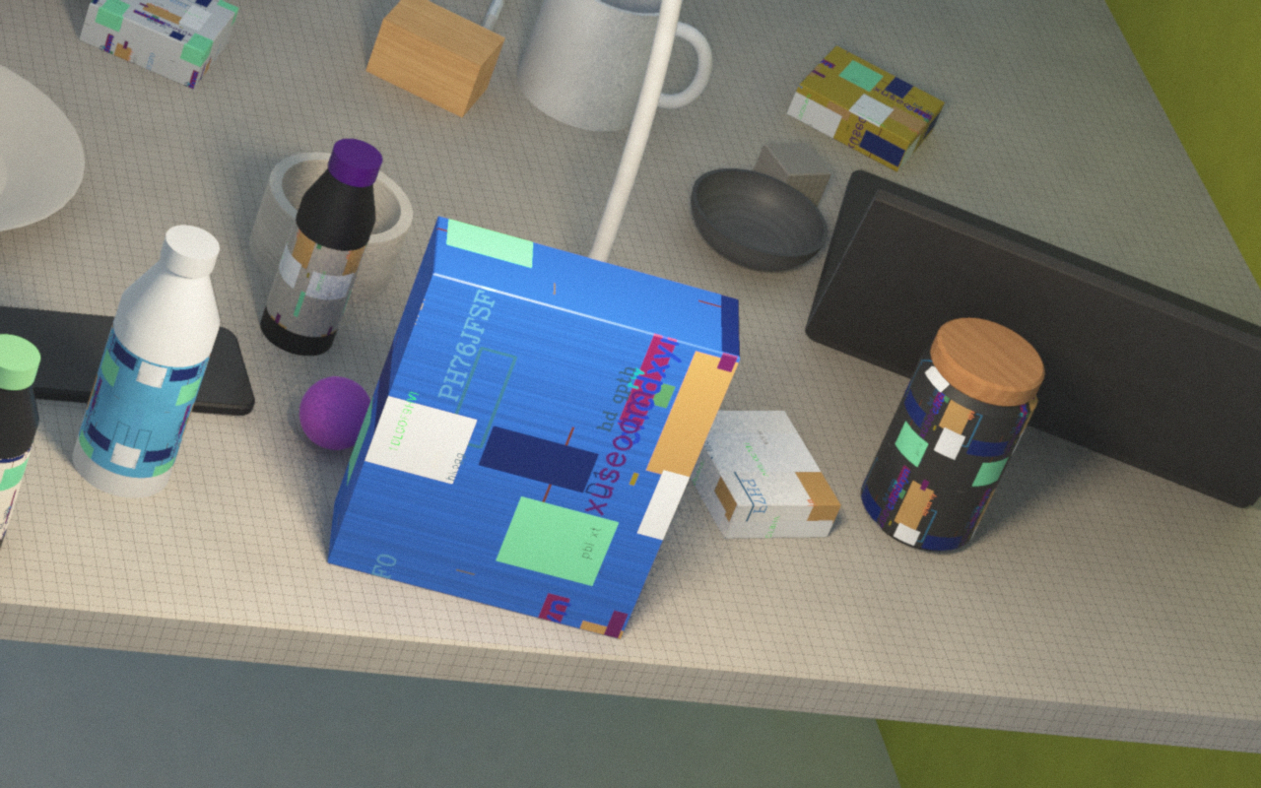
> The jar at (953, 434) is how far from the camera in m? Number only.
2.40
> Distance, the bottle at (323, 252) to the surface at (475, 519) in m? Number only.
0.22
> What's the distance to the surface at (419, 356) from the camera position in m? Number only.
2.17
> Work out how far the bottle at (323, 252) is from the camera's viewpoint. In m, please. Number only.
2.36
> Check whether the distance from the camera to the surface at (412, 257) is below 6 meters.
yes
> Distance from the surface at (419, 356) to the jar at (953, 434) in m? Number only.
0.38
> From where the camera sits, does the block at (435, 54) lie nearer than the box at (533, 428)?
no
